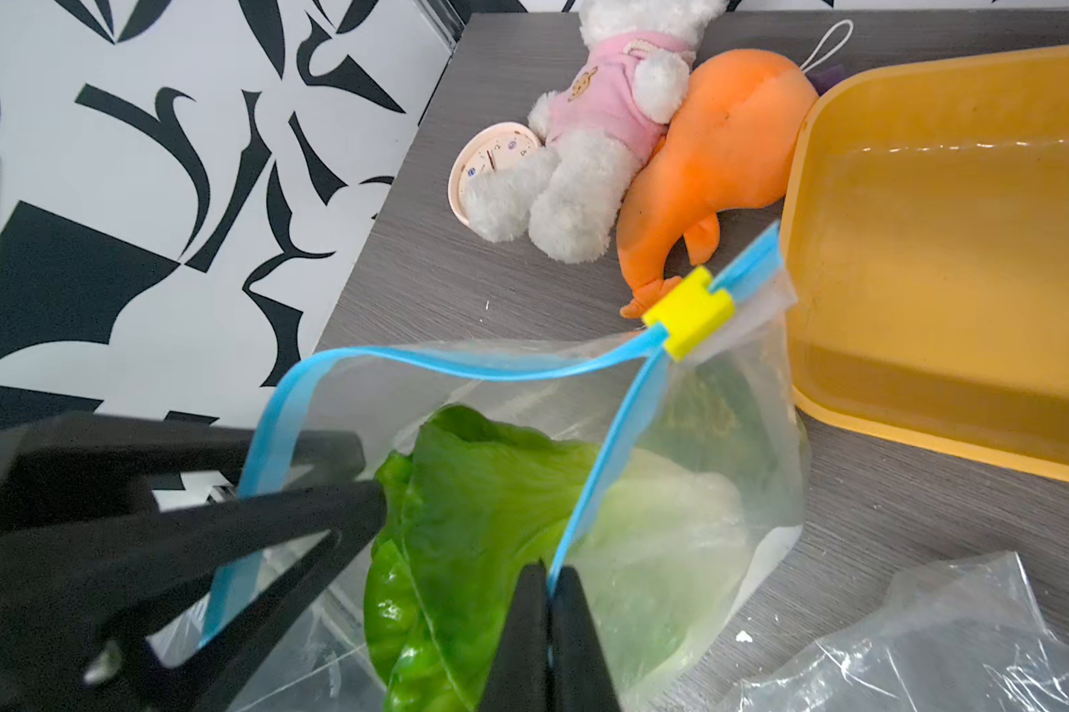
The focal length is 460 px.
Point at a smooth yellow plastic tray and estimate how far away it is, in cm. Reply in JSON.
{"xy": [1010, 234], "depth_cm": 32.2}
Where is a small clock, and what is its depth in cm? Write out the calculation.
Location: (505, 140)
Edge pixels: (450, 204), (522, 124)
Size in the image = √((522 − 450)² + (204 − 124)²) = 108 px
Physical size ≈ 11.8 cm
Distance from the camera = focal length × physical size ÷ size in the image = 460 × 11.8 ÷ 108 = 50.3 cm
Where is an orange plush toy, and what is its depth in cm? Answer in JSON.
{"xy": [718, 165], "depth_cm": 35.3}
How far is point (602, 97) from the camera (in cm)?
39.8
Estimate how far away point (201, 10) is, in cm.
48.8
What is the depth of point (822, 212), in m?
0.377
